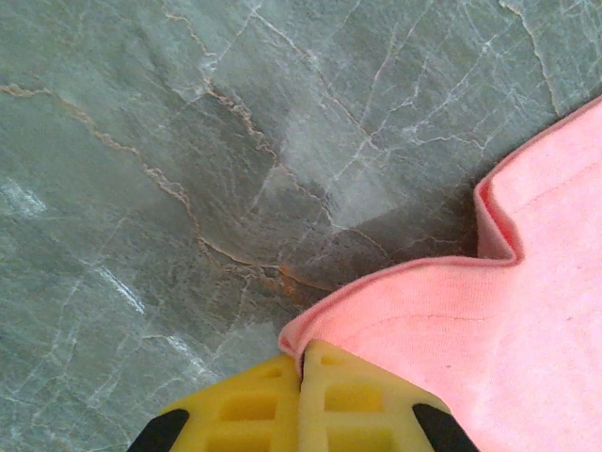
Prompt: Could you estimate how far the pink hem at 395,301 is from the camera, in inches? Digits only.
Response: 4.2

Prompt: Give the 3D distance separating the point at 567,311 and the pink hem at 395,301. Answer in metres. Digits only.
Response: 0.069

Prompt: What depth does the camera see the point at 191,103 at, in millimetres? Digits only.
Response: 94

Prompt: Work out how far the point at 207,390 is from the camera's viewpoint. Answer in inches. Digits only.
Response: 2.8

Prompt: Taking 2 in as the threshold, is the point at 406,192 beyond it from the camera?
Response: Yes.

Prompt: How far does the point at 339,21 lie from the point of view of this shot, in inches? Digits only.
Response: 3.7

